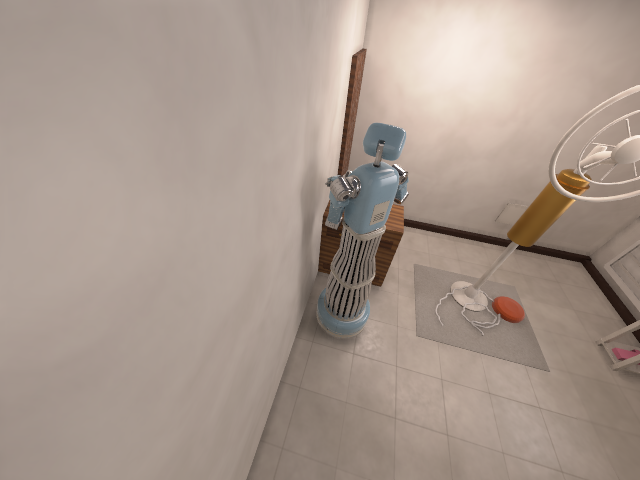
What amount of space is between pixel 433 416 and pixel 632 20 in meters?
3.197

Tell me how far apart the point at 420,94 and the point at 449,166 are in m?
0.848

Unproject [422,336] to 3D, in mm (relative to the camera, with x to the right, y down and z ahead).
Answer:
(928, 874, 2139)

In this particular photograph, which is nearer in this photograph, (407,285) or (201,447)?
(201,447)

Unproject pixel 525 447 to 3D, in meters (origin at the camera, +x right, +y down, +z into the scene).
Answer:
(1.411, 1.425, 1.622)

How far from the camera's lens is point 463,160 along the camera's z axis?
2.597 metres

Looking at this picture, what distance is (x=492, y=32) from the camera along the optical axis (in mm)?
1911

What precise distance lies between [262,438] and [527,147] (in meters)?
3.428

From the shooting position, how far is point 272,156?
0.761 m

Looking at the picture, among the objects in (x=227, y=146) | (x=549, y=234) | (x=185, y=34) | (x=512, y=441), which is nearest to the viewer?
(x=185, y=34)

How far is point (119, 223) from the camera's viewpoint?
32.1 cm

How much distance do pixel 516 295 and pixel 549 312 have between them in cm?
30.4

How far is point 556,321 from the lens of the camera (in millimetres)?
2345

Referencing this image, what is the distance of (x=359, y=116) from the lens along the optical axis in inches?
101.13

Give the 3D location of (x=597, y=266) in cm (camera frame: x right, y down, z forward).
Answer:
(332.9, 31.8, 283.3)

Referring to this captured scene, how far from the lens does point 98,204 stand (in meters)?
0.291

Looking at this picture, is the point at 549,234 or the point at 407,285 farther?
the point at 549,234

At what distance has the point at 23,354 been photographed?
252 mm

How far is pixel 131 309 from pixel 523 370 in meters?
2.762

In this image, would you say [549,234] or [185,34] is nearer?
[185,34]

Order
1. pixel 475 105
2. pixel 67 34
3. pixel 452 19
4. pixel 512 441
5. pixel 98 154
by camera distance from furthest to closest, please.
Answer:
pixel 475 105 > pixel 452 19 > pixel 512 441 > pixel 98 154 > pixel 67 34

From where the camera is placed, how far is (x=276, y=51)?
63.6cm

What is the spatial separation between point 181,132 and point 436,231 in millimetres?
3347
